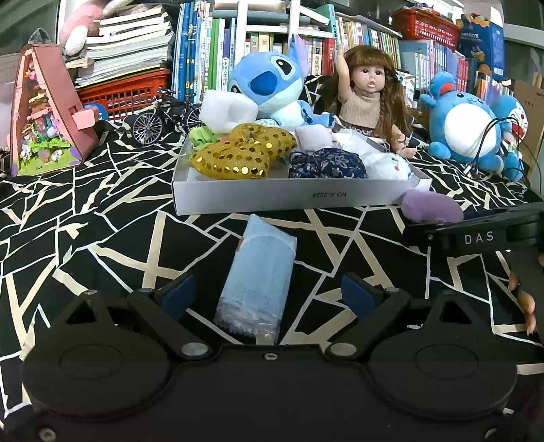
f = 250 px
### The navy floral cloth at (326, 165) doesn't move, so does the doll have to travel farther from the camera or closer to the camera to get to it?
closer

### To get the doll over to the blue Stitch plush at (269, 85), would it have to go right or left in the image?
left

### To land on the doll, should the light blue soft packet move up or down on screen?
up

### width of the light blue soft packet more than 8 cm? (Y/N)
N

### Would a robot that picked up the round blue plush at (466, 133) and carried it to the light blue soft packet need to move it farther from the camera or closer to the camera?
closer

### Which way does the model bicycle need to move relative to the camera to reach the light blue soft packet, farther or closer?
closer

### I need the doll at the light blue soft packet. Do I move it left or right in the picture?
left

### Hey, can you tell me whether the gold sequin toy is closer to the camera or farther from it than the blue Stitch plush at (269, 85)?
closer

